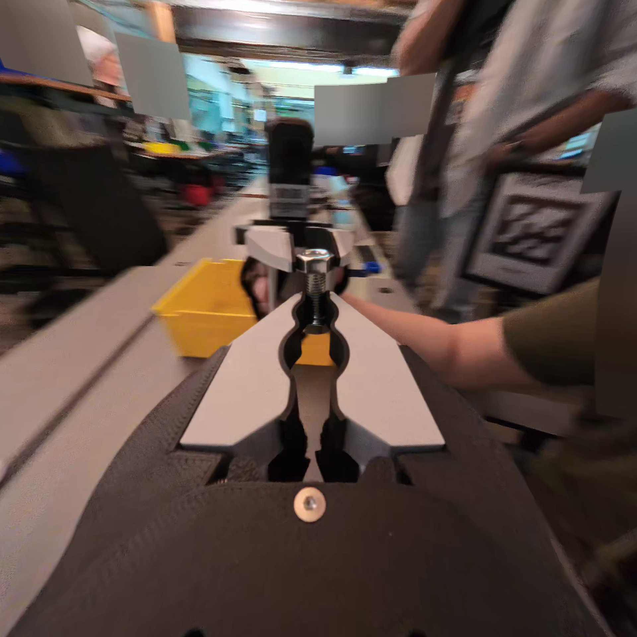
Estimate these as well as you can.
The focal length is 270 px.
- How much extra distance from the camera does the point at (158, 176) have compared with the point at (408, 256)?
- 285.5 cm
- What's the z-distance of the point at (294, 281) from the camera?
- 17.6 cm
- which is nearer, the point at (103, 272) or the point at (206, 166)
- the point at (103, 272)
